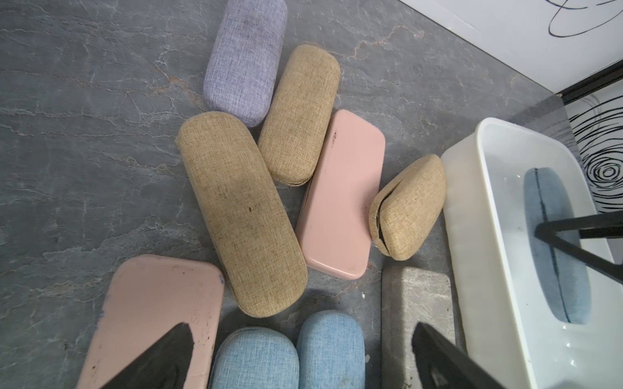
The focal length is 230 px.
**What's the depth to point column 82, row 245 in cm?**
The distance from the camera to point column 82, row 245 is 15.7cm.

**What's the depth to point column 459, row 371 in cm?**
The distance from the camera to point column 459, row 371 is 6.8cm.

**What's the depth to point column 356, row 315 in cm?**
The distance from the camera to point column 356, row 315 is 23.0cm.

**What's the depth to point column 386, row 370 in cm?**
The distance from the camera to point column 386, row 370 is 21.4cm.

**What's the depth to point column 394, row 207 in cm?**
The distance from the camera to point column 394, row 207 is 20.5cm.

**What's the depth to point column 32, row 245 in cm?**
The distance from the camera to point column 32, row 245 is 14.7cm.

**How long would a straight line from point column 32, row 245 to point column 82, row 245 be in cm?**
The straight-line distance between point column 32, row 245 and point column 82, row 245 is 2.6cm.

